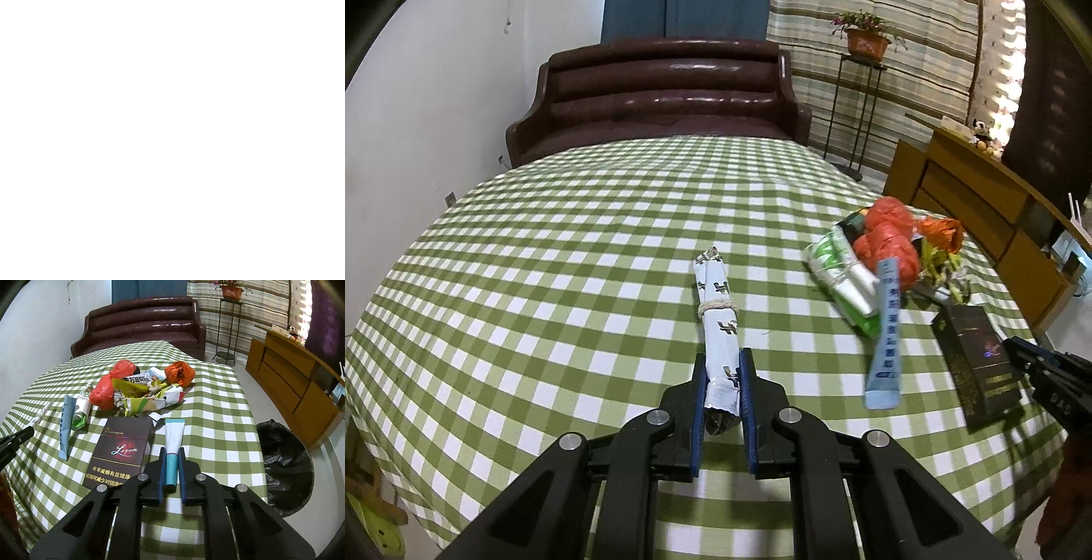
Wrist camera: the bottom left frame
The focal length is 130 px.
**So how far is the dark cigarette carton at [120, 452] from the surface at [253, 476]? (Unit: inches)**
5.4

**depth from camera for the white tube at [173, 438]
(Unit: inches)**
5.4

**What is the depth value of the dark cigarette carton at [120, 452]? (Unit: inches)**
4.5

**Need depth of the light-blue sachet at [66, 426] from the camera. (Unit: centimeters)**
13.1

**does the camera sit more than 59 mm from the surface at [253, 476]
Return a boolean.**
true

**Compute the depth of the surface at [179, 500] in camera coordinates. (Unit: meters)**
0.101

